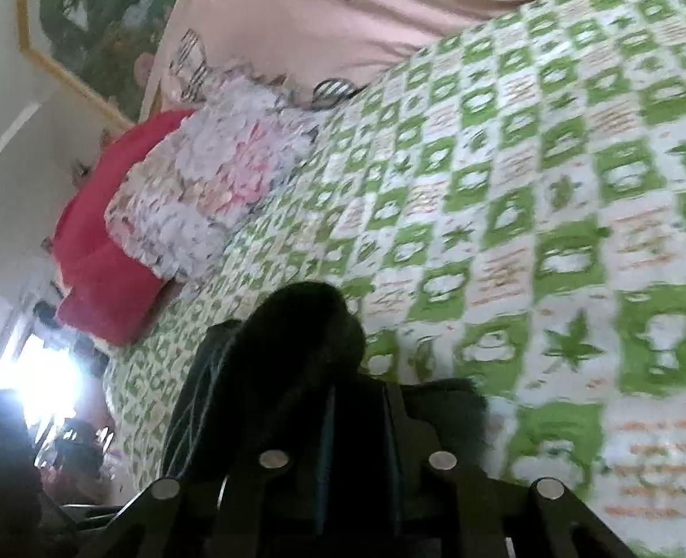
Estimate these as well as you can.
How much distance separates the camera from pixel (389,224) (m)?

About 0.295 m from the camera.

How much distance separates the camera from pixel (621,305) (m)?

About 0.107 m from the camera.

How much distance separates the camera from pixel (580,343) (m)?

About 0.114 m from the camera.

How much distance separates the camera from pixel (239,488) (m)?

About 0.067 m from the camera.

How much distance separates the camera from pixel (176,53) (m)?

About 0.605 m from the camera.

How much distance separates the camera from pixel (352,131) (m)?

About 0.440 m from the camera.

